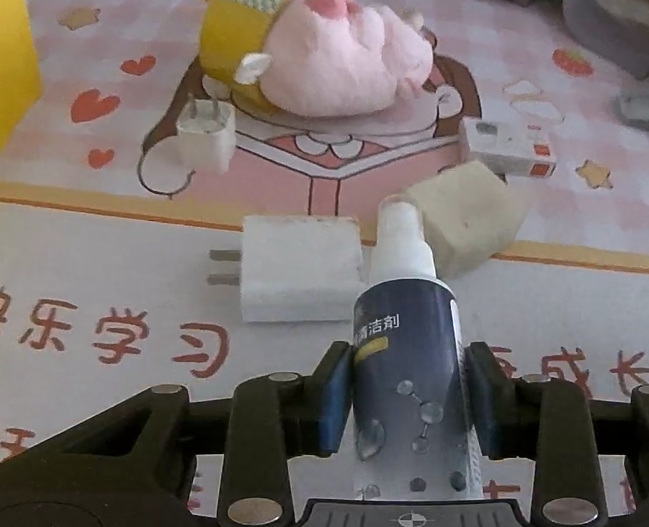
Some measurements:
Between the point at 392,253 and the point at 344,495, the more distant from the lens is the point at 344,495.
The Euclidean distance from the point at 597,256 to the point at 131,386 measures 240 mm.
The direct distance between the point at 392,253 and the point at 344,495 works out to 98 mm.
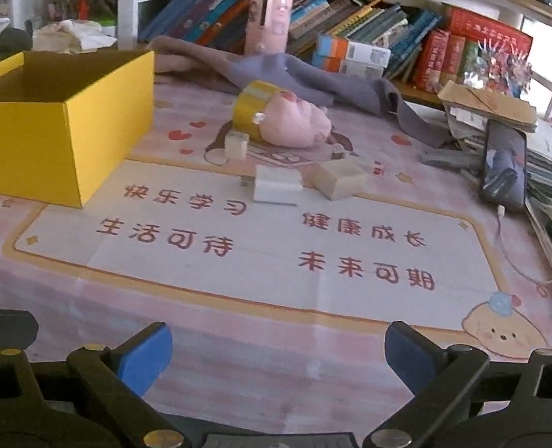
Between the point at 20,84 and the point at 377,90, the more distant from the lens is the point at 377,90.
The Euclidean distance from the point at 199,174 to the point at 426,404 measures 414 mm.
The direct distance between the point at 165,14 and the point at 20,84 works out to 409 mm.
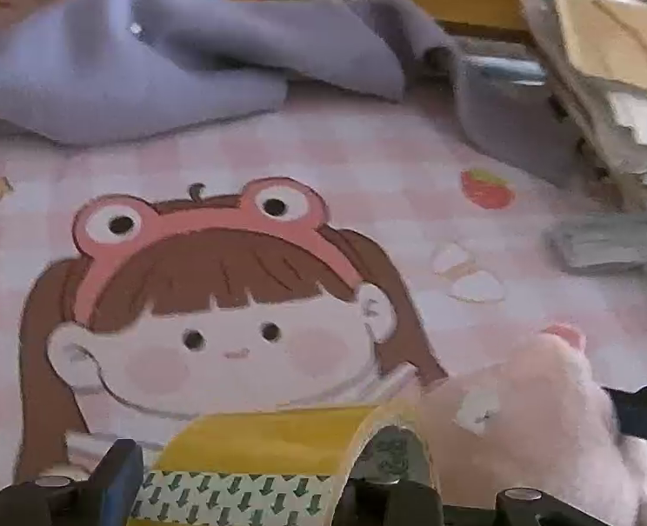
Between the point at 305,394 and the point at 192,241, the more distant from the lens is the point at 192,241.
The Euclidean distance from the point at 383,233 to the point at 139,301 measures 144 mm.
The direct distance between the point at 450,456 and the point at 305,394 works out to 109 mm.
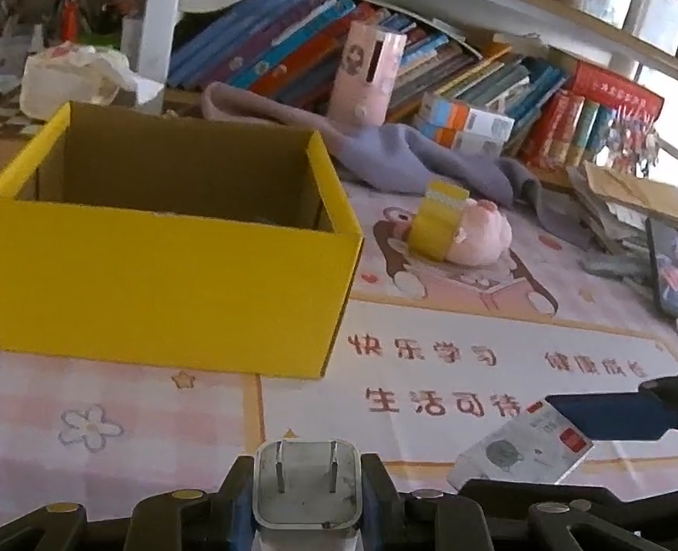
Between the point at 206,305 and the point at 48,68, the more distant from the lens is the point at 48,68.
The Euclidean distance from the point at 206,305 to the point at 210,272 measures 26 mm.
The direct distance between the point at 47,265 and the point at 546,55 works out to 928 mm.
